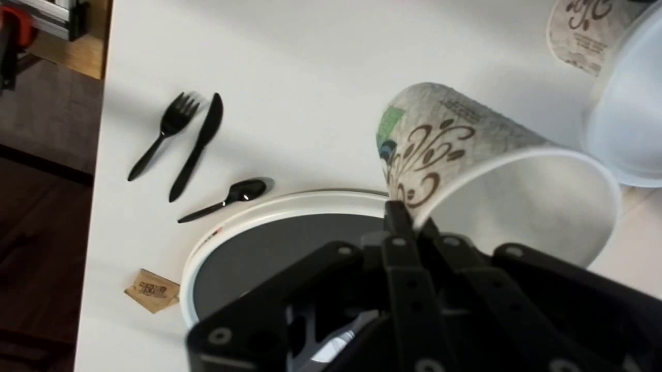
Operator: What distance is point [285, 144] from the camera at? [cm]
Robot: 42.0 cm
Operator: Range to point [201, 167]? [cm]
Robot: 43.9 cm
Operator: What is the distance between the camera and point [493, 300]? [cm]
Robot: 9.1 cm
Operator: Can you tell how far point [446, 65] is from the camera? [cm]
Robot: 36.5 cm
